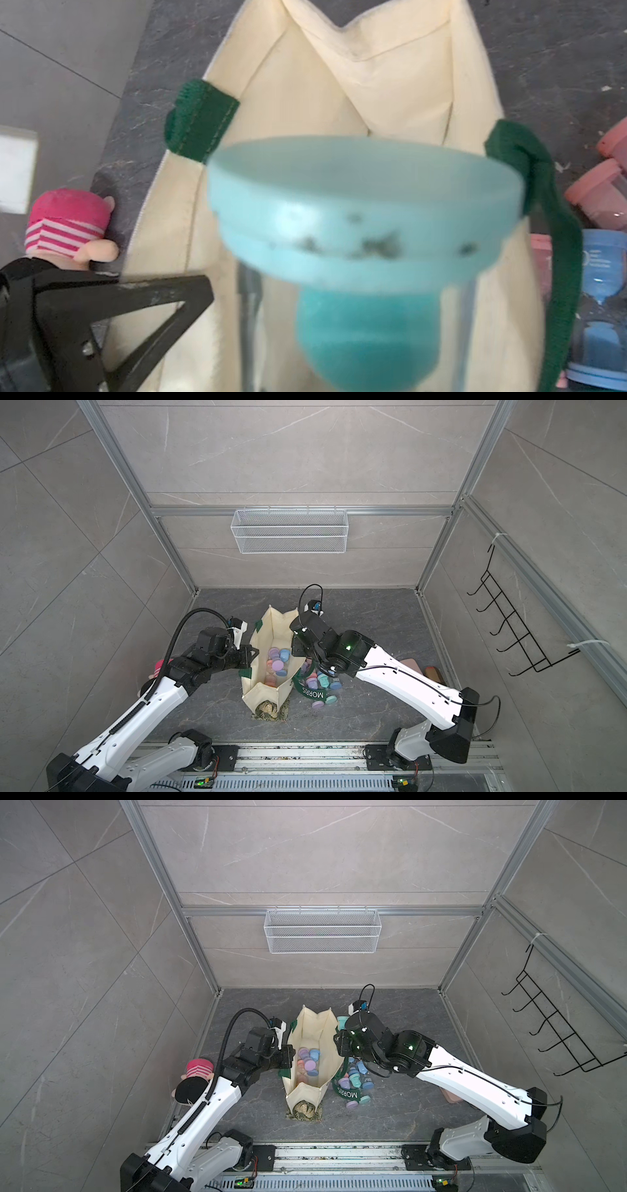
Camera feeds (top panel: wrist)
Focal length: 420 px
[request] Estimate the distance from the camera to the spot at pixel 608,373.
[reply] Its depth is about 0.267 metres.
[request] I'd like the distance from the camera to the spot at pixel 136,68.
[reply] The depth is 0.645 metres.
[request] Let me know how far beyond the spot at pixel 160,366 the spot at pixel 53,38 sits along the viewing direction.
[reply] Looks like 0.393 metres.
